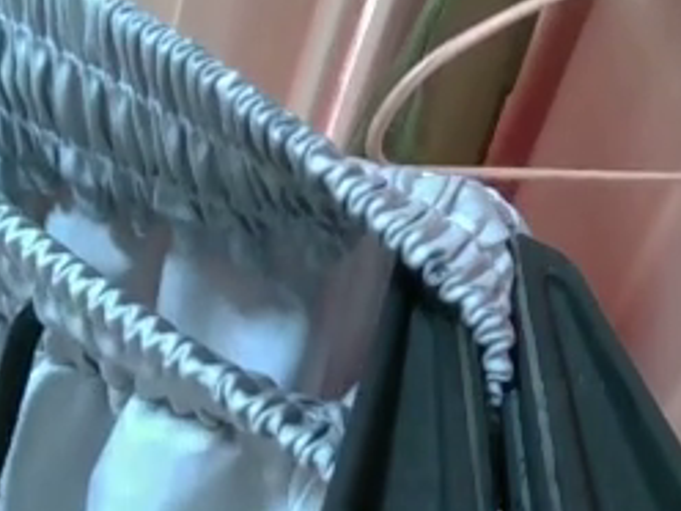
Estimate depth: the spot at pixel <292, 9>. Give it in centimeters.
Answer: The spot at pixel <292, 9> sits 72 cm from the camera.
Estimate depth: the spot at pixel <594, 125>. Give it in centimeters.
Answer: The spot at pixel <594, 125> sits 61 cm from the camera.
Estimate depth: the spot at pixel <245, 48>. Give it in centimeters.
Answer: The spot at pixel <245, 48> sits 73 cm from the camera.
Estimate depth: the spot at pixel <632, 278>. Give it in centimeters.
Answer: The spot at pixel <632, 278> sits 63 cm from the camera.
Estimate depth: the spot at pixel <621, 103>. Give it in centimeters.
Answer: The spot at pixel <621, 103> sits 59 cm from the camera.
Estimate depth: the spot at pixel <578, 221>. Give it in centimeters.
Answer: The spot at pixel <578, 221> sits 66 cm from the camera.
